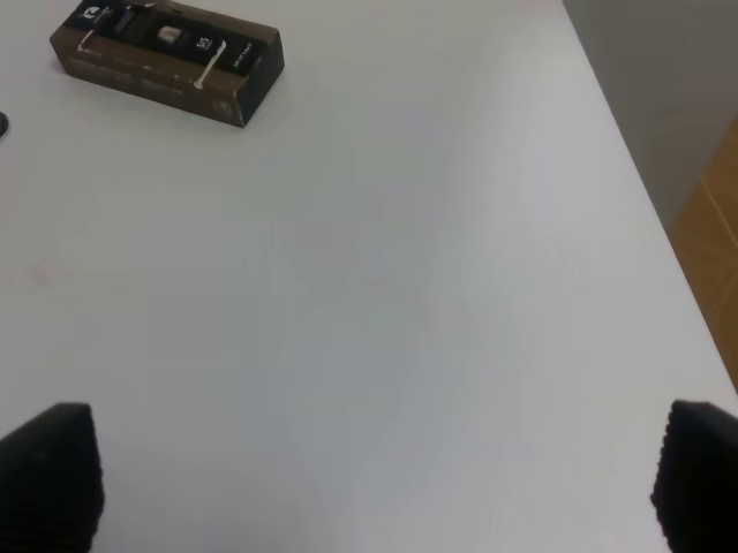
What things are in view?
White tabletop, brown and black box, dark gripper tips, part of a small dark object, brown floor
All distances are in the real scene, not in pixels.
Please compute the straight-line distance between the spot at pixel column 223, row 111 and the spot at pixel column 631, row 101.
I'd say 75.9 centimetres.
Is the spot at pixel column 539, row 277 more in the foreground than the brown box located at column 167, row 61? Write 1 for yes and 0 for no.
1
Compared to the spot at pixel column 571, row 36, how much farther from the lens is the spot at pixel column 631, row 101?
50.3 centimetres farther.
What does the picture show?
A mostly empty white tabletop has a brown and black box near its top left corner, with dark gripper tips at the lower left and right edges.
